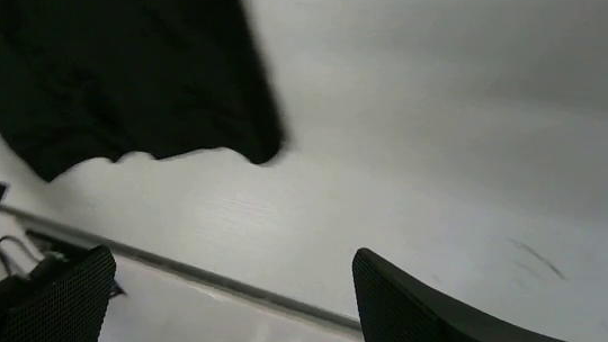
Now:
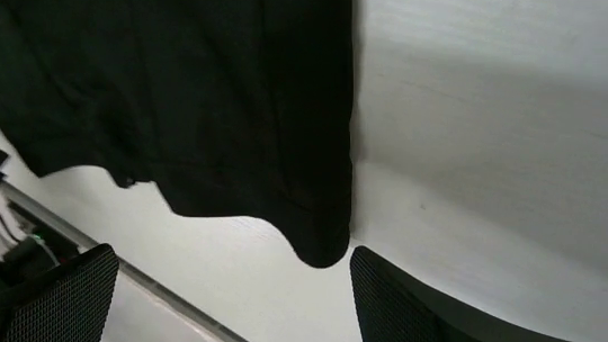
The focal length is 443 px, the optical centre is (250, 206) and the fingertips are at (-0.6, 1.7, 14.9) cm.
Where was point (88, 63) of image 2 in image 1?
[70, 59]
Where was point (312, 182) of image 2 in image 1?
[245, 99]
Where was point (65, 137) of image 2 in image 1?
[64, 138]
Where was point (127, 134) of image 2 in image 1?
[110, 112]
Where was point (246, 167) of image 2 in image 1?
[200, 105]
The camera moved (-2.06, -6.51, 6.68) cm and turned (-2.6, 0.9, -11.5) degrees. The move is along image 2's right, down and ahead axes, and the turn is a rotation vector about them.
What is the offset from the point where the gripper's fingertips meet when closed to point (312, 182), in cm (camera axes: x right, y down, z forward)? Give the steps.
In image 1: (245, 99)
Lens distortion: small
Without the rotation = (245, 99) rotated by (2.6, -0.9, 11.5) degrees = (262, 78)
Shift in y = 78 - 182 = -104 px
Pixels from centre = 78 - 206 = -128 px
Depth = (focal length · move down - pixels from centre · move ahead) / shift = (443 · (-6.51) - (-128) · 6.68) / (-104) = (-2883.93 - (-855.04)) / (-104) = -2028.89 / (-104) = 19.5 cm
Right of the camera = (x - centre x) · depth / focal length = (312 - 250) · 19.5 / 443 = 2.7 cm
Down from the camera = (y - centre y) · depth / focal length = (182 - 206) · 19.5 / 443 = -1.1 cm
Offset = (right, down, depth) - fingertips = (2.7, -1.1, 19.5) - (-0.6, 1.7, 14.9) = (3.3, -2.8, 4.6) cm
Between the fingers? no
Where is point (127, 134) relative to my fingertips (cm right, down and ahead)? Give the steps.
In image 1: (110, 112)
Lens distortion: small
Without the rotation = (110, 112) rotated by (2.6, -0.9, 11.5) degrees = (125, 63)
Shift in y = 63 - 134 = -71 px
Pixels from centre = 63 - 206 = -143 px
Depth = (focal length · move down - pixels from centre · move ahead) / shift = (443 · (-6.51) - (-143) · 6.68) / (-71) = (-2883.93 - (-955.24)) / (-71) = -1928.69 / (-71) = 27.2 cm
Right of the camera = (x - centre x) · depth / focal length = (127 - 250) · 27.2 / 443 = -7.6 cm
Down from the camera = (y - centre y) · depth / focal length = (134 - 206) · 27.2 / 443 = -4.4 cm
Offset = (right, down, depth) - fingertips = (-7.6, -4.4, 27.2) - (-0.6, 1.7, 14.9) = (-7.0, -6.1, 12.3) cm
Between the fingers? no
